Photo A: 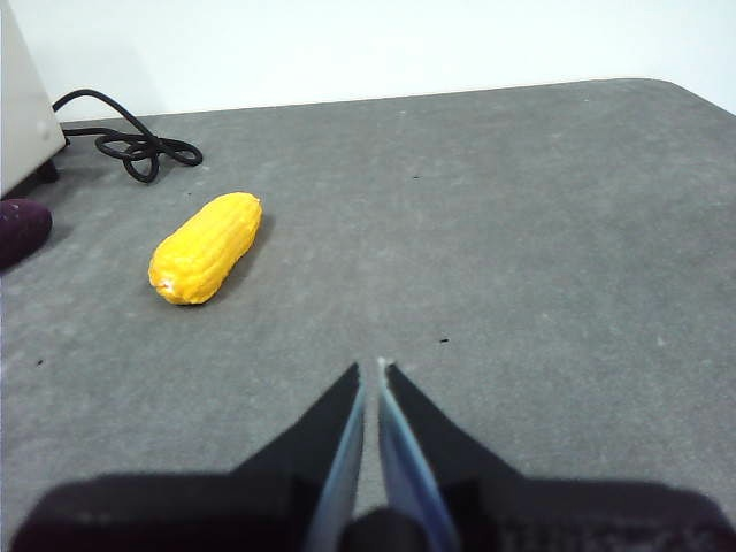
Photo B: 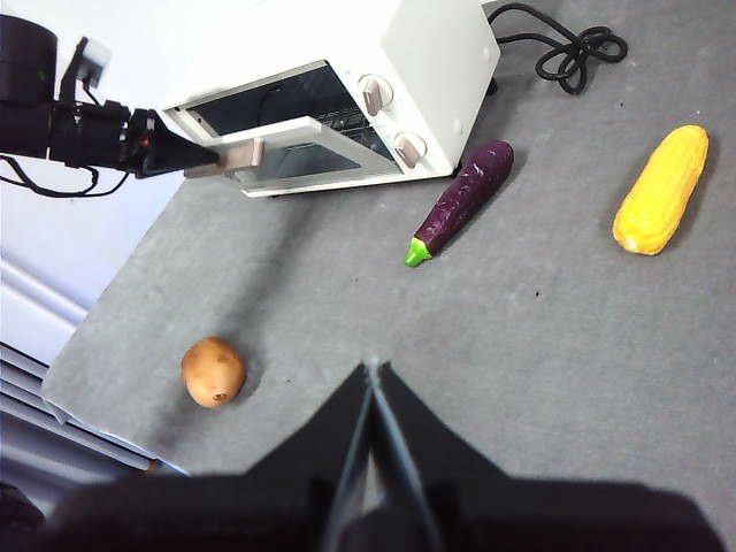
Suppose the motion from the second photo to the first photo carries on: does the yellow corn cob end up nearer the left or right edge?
left
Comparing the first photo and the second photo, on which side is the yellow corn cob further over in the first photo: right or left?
left
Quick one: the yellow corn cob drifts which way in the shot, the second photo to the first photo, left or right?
left
